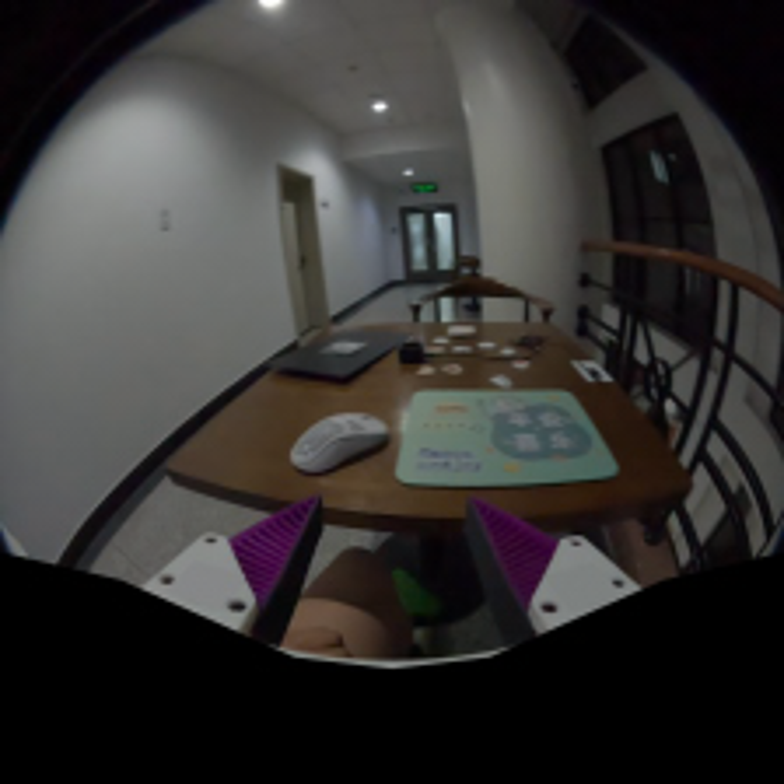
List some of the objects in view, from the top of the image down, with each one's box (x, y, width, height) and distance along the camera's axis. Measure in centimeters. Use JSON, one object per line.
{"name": "wooden chair", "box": [410, 276, 146, 46], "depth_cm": 142.1}
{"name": "black laptop", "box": [270, 329, 136, 53], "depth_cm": 65.0}
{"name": "small black box", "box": [399, 340, 25, 24], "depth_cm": 59.6}
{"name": "green mouse pad", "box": [396, 392, 224, 94], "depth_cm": 35.9}
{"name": "white computer mouse", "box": [290, 413, 98, 59], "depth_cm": 32.4}
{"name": "small white piece", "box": [144, 532, 115, 102], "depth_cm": 6.8}

